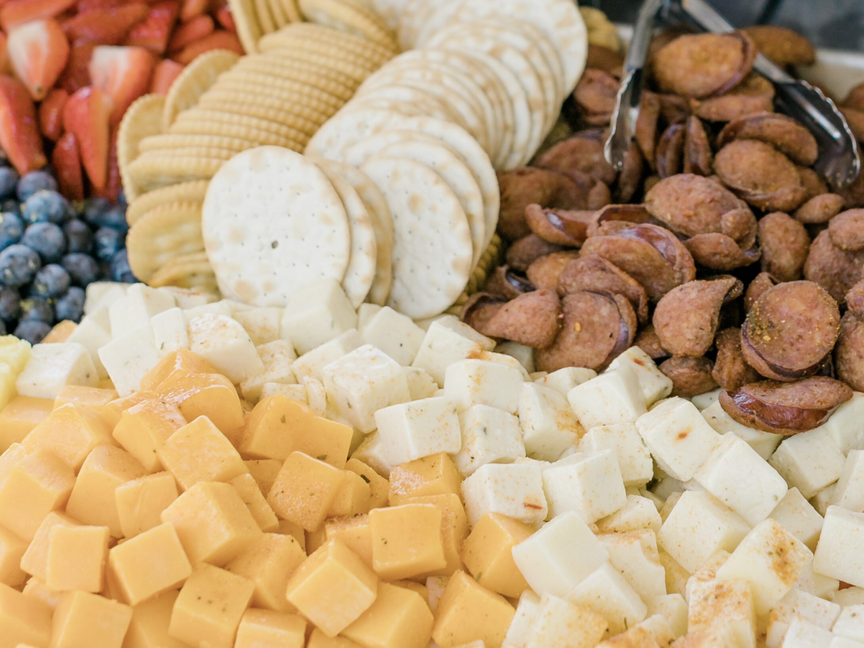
Query: How far should the jaws open to grab the round cracker @ (x=274, y=227)? (in centimeters) Leave out the unit.
Result: 5.4
Query: How far back from the lens is the metal serving tongs @ (x=787, y=87)? (in centimeters) Leave out the unit.
Result: 93.5
Query: how wide would u say the metal serving tongs @ (x=787, y=87) is
(in centimeters) Leave out the unit.
Result: 9.2
Query: What's the 3D distance the metal serving tongs @ (x=787, y=87) to the round cracker @ (x=274, y=227)? (in centimeters) Leave out the unit.
Result: 19.5
Query: Quick one: depth of the round cracker @ (x=274, y=227)? (in centimeters) Leave out the unit.
Result: 87.4
